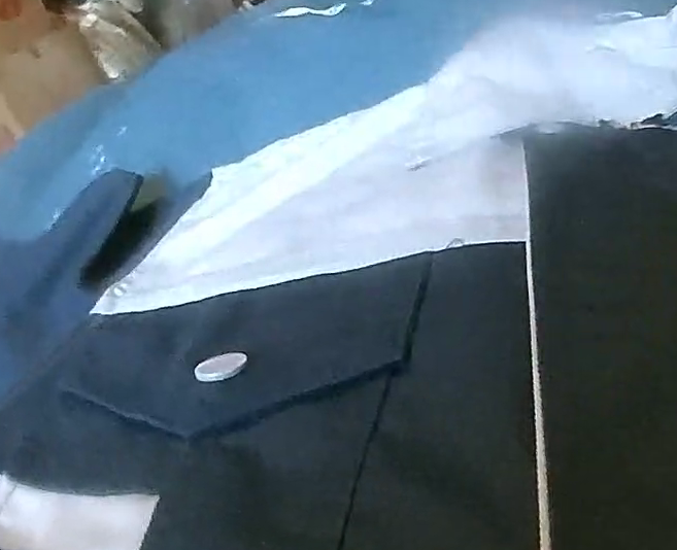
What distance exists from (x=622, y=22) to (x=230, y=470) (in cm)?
32.6

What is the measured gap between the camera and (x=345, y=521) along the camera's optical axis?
119mm

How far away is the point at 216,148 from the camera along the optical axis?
15.03 inches

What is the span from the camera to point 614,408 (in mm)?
119

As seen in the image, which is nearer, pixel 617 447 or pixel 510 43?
pixel 617 447

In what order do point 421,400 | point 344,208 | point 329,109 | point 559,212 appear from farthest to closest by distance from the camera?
point 329,109 → point 344,208 → point 559,212 → point 421,400

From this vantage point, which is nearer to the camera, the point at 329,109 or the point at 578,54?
the point at 578,54

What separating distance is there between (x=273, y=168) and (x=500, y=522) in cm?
23.2

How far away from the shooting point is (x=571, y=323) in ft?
0.466

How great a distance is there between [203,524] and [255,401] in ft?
0.119

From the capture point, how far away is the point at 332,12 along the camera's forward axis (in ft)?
2.224

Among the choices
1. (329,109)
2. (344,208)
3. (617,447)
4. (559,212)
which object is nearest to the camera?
(617,447)

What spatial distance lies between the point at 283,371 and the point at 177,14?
7.981 ft

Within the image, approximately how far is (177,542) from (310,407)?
0.045 meters

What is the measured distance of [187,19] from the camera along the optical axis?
7.482 feet

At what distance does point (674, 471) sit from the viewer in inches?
4.03

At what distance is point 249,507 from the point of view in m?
0.130

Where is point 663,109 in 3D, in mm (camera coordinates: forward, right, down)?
(233, 127, -75)

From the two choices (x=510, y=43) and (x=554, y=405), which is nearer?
(x=554, y=405)

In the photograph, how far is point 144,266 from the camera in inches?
10.60

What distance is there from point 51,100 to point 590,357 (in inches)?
69.71

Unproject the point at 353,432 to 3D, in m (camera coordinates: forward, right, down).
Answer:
(0.139, 0.003, 0.035)

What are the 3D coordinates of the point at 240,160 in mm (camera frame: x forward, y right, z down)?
(347, -56, -64)
